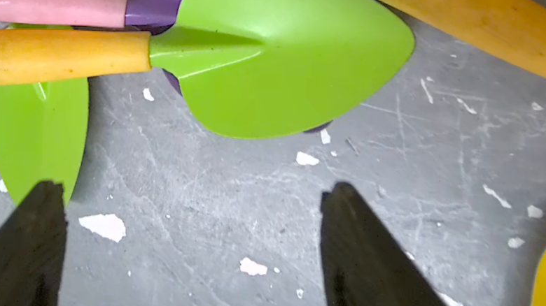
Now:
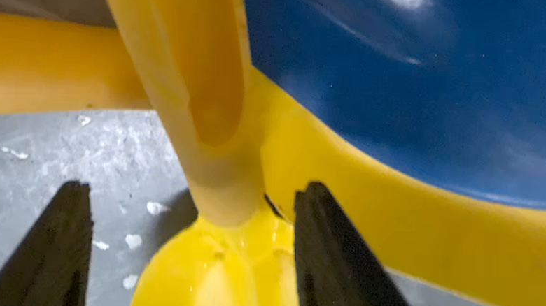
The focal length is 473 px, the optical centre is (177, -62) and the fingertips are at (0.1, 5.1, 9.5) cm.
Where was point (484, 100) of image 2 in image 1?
out of view
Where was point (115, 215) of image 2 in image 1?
[527, 186]
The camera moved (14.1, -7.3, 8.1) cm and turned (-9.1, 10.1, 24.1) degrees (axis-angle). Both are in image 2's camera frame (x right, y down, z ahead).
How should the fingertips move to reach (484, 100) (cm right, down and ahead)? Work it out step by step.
Same point in image 1: out of view, so can't triangulate
Depth ≈ 9.4 cm
Right of the camera ≈ 6.1 cm
Down from the camera ≈ 3.0 cm
From the fingertips = (right, down, depth) − fingertips = (6.1, 3.0, 9.4) − (0.1, 5.1, 9.5) = (6.0, -2.1, -0.1) cm
Is that point where the fingertips would close? no
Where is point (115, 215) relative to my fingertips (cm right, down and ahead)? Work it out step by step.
Same point in image 1: (527, 186)
Lens distortion: small
Corrected for the turn = (527, 186) rotated by (9.1, -10.1, -24.1) degrees = (446, -43)
Shift in x = 446 − 115 = 331 px
Pixels from centre = 446 − 177 = 269 px
Depth = (focal length × move right − pixels from centre × move ahead) / shift = (473 × 14.1 − 269 × 8.1) / 331 = (6669.3 − 2178.9) / 331 = 4490.4 / 331 = 13.6 cm
Right of the camera ≈ -1.8 cm
Down from the camera ≈ 7.5 cm
From the fingertips = (right, down, depth) − fingertips = (-1.8, 7.5, 13.6) − (0.1, 5.1, 9.5) = (-1.9, 2.4, 4.1) cm
Is that point where the fingertips would close? no
